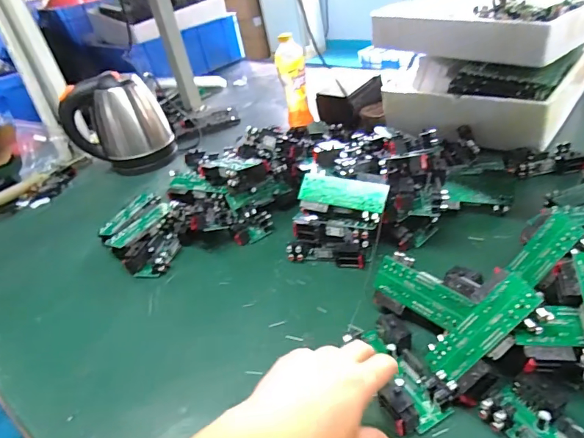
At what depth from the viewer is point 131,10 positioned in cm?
148.5

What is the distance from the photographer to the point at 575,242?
1.316 ft

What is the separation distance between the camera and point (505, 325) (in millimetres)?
364

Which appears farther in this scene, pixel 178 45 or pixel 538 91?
pixel 178 45

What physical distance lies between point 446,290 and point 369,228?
158 mm

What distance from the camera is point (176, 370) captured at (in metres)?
0.491

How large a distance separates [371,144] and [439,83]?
26.2 centimetres

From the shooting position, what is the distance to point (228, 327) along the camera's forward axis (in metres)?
0.531

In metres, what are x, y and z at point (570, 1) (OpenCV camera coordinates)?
(0.528, -0.412, 0.747)

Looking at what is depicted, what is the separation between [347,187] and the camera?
0.574 metres

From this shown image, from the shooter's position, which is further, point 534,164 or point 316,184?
point 534,164

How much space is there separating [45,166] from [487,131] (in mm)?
996

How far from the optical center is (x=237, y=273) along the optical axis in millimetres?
615

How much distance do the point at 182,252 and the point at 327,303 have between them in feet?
0.901

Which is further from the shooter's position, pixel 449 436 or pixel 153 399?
pixel 153 399

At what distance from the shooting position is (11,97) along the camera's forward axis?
1.262 metres

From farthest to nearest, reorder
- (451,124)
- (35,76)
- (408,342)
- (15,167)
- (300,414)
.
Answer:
(15,167) → (35,76) → (451,124) → (408,342) → (300,414)

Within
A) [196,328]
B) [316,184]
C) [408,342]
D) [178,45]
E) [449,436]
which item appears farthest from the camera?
[178,45]

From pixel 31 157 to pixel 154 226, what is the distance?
0.517 meters

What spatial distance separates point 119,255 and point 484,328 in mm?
544

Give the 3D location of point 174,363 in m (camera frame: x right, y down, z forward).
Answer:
(-0.136, 0.168, 0.500)

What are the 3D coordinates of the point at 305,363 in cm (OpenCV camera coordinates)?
(1.1, 11.2, 32.5)

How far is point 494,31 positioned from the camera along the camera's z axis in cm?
71.7
